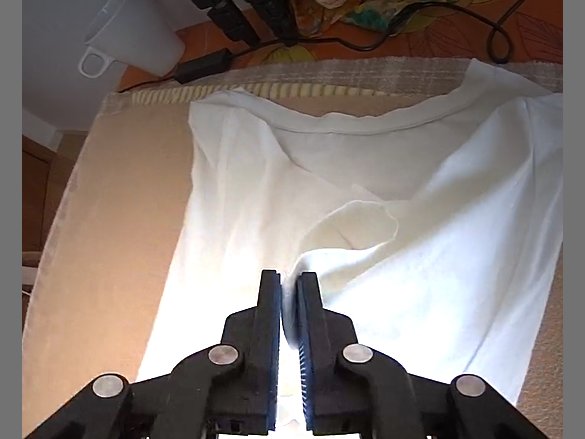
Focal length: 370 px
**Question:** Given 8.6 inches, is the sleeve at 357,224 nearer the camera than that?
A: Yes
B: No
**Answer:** A

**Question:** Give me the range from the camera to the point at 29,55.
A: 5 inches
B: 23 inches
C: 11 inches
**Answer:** B

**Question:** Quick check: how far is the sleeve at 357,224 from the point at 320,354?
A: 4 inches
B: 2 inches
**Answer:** A

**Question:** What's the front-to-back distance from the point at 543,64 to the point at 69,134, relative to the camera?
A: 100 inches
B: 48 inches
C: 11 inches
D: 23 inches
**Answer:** B

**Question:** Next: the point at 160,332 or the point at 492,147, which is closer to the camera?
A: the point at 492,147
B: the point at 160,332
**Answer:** A

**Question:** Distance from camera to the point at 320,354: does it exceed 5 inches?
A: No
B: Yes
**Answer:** A

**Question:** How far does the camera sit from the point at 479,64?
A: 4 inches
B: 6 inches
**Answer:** B

